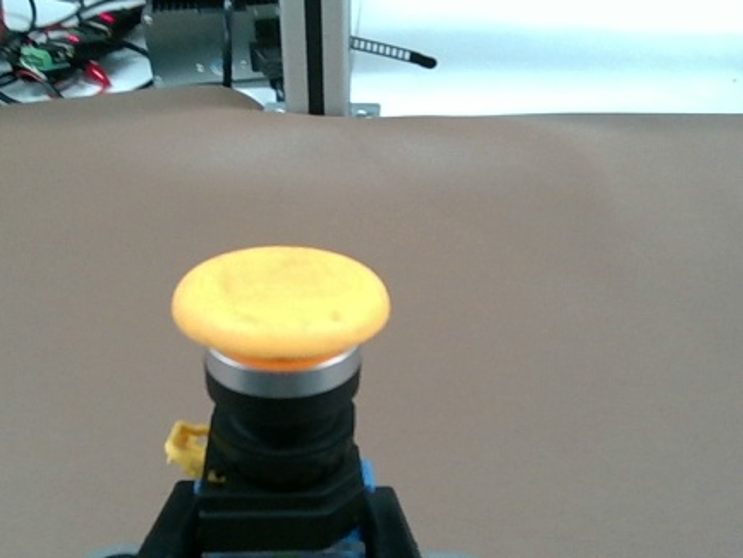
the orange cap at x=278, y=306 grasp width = 4.0 centimeters.
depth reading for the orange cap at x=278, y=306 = 11.8 centimeters.
